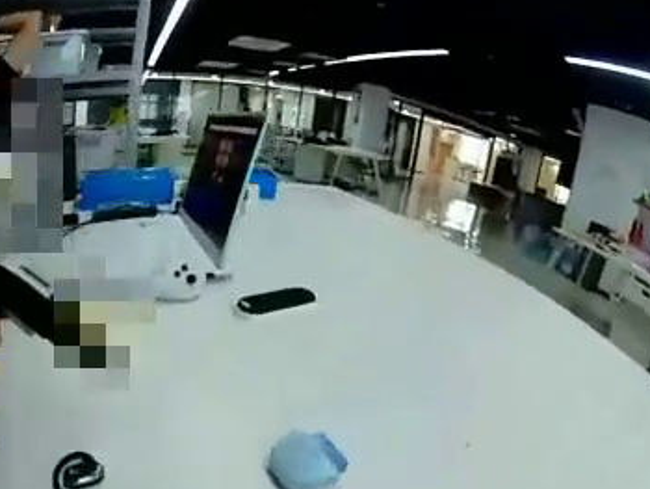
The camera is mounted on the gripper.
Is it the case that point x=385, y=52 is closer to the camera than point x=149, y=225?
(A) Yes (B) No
B
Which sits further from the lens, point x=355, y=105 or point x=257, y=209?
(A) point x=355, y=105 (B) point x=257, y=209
A
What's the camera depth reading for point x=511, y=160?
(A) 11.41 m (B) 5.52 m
B
